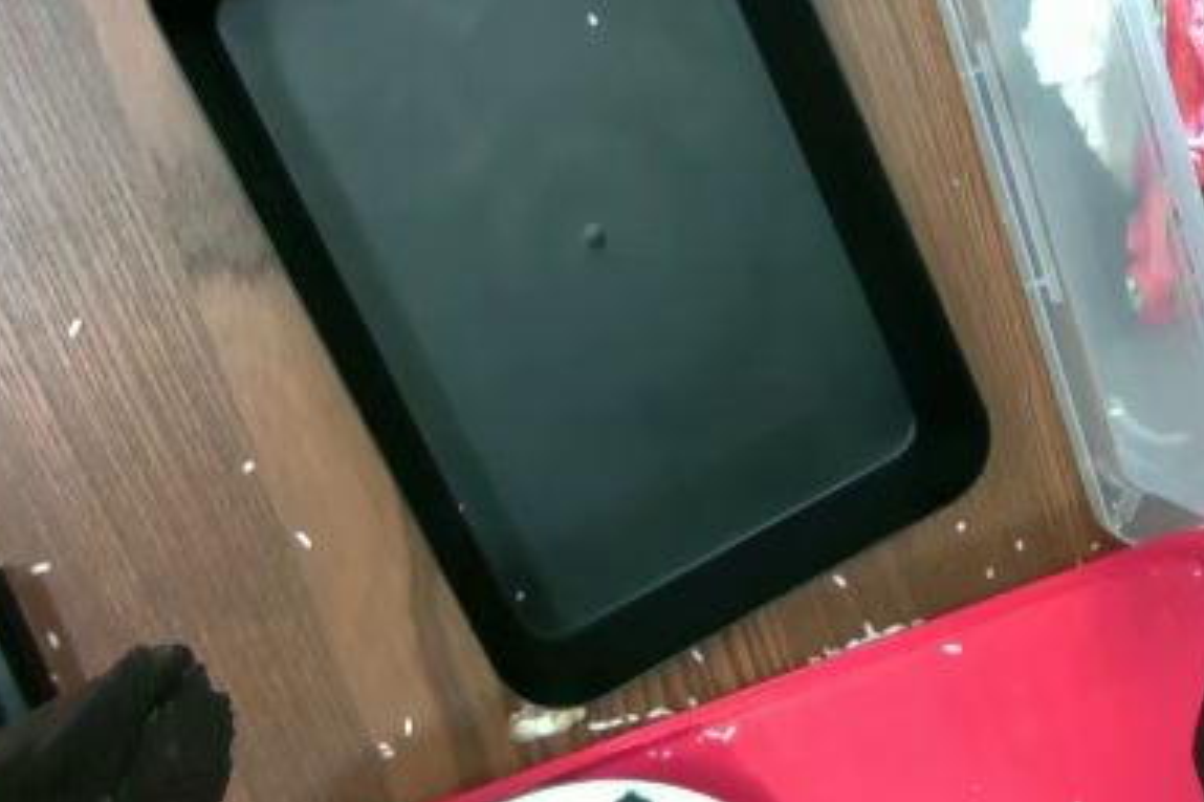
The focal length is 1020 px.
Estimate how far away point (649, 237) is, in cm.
36.1
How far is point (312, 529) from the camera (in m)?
0.34
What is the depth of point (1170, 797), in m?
0.42
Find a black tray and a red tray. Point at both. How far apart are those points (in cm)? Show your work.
Black tray: pixel (491, 23), depth ≈ 34.5 cm
Red tray: pixel (957, 762), depth ≈ 40.0 cm
Offset in the image plane ≈ 32.3 cm
Depth offset = 40.0 − 34.5 = 5.5 cm
Distance = √(offset in the image plane² + depth offset²) = √(32.3² + 5.5²) = 32.8 cm
